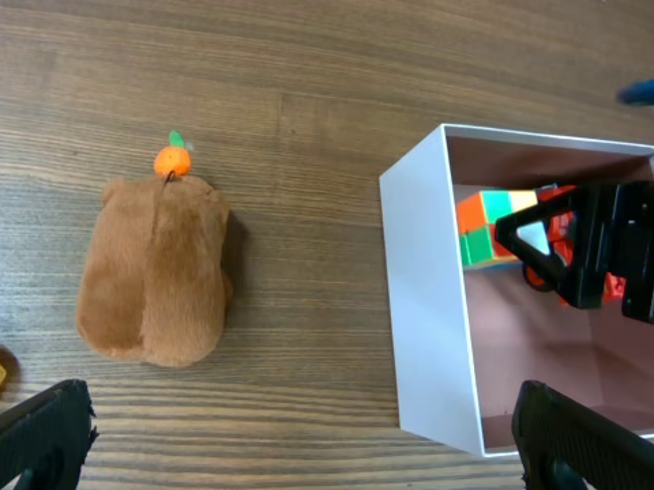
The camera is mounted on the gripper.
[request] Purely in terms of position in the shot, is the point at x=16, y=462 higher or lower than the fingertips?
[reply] lower
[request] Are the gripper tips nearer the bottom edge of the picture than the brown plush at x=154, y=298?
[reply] yes
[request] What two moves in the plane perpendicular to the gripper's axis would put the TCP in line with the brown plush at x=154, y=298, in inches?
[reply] left: 2.8, down: 1.6
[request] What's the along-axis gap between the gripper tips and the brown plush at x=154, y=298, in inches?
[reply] 4.1
